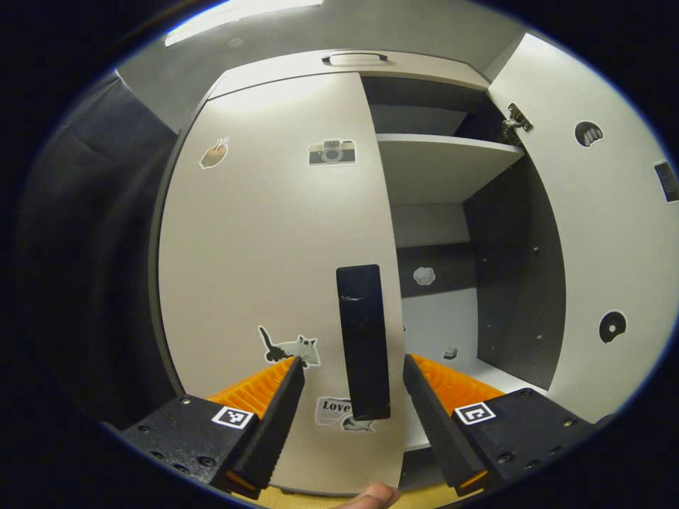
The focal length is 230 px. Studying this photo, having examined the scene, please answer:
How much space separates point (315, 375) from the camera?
0.17 meters

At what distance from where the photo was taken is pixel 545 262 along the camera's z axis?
0.730 ft

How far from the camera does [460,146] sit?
0.773ft

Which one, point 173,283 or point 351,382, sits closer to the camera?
point 351,382

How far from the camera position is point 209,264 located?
7.42 inches

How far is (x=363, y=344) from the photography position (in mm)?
143

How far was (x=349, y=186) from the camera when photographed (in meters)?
0.20

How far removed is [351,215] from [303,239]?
4.7 centimetres

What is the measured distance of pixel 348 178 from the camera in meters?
0.20

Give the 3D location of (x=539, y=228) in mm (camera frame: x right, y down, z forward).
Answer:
(287, -44, 229)

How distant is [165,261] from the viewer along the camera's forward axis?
0.19 m

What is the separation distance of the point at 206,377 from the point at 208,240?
6.37 inches

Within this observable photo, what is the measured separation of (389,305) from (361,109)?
0.796ft

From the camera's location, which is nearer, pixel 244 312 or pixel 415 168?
pixel 244 312

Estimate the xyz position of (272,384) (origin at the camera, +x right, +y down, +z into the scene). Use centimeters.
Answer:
(-3.9, 8.4, 10.6)

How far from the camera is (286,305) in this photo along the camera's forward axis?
180 mm

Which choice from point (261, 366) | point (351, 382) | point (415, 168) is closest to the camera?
point (351, 382)

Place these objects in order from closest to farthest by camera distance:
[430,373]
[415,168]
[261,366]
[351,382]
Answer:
1. [430,373]
2. [351,382]
3. [261,366]
4. [415,168]

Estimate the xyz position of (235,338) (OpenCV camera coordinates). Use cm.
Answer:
(-9.6, 8.6, 17.7)

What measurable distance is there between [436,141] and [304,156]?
16.5 cm

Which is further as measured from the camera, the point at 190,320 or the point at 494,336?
the point at 494,336

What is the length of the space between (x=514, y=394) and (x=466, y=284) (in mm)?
454

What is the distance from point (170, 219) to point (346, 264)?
0.670 feet
